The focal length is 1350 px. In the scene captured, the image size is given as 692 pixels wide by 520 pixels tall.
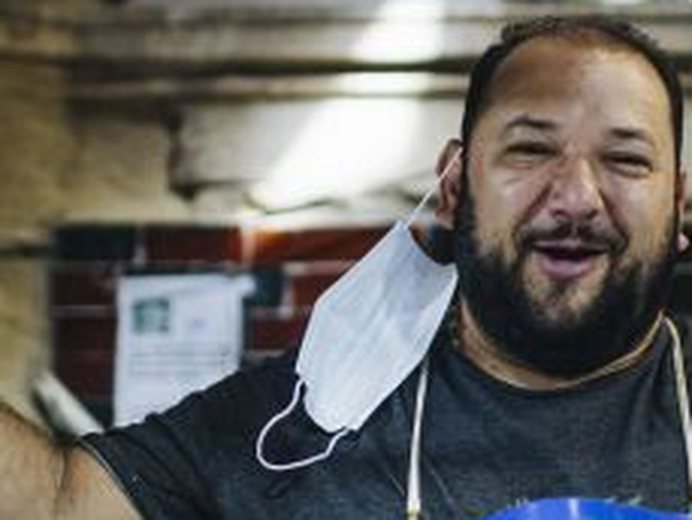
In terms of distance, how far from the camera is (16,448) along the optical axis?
5.80ft

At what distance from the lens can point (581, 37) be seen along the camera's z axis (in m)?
1.89

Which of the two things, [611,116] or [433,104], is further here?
[433,104]

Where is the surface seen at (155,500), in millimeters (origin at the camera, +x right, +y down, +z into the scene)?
(-251, 321, 1833)

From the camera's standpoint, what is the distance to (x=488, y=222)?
1810 millimetres

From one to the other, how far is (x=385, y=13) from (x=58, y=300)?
102 cm

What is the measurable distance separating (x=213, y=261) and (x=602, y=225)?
161 cm

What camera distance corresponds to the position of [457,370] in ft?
6.20

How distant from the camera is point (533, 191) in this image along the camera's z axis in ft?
5.81

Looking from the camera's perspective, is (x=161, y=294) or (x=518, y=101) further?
(x=161, y=294)

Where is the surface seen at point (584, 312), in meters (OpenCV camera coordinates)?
(0.31, 0.07, 1.74)

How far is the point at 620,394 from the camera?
5.91 feet

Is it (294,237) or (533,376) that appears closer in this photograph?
(533,376)

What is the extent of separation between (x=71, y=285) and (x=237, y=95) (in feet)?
1.96

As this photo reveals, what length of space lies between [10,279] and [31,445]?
1.57 meters

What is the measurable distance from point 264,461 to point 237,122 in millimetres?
1596

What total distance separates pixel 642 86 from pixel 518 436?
516 millimetres

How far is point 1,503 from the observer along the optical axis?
5.70 feet

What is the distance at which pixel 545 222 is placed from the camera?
1.74m

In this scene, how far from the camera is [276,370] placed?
6.46ft

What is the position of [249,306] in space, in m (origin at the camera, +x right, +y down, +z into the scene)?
(-0.22, 0.11, 3.17)
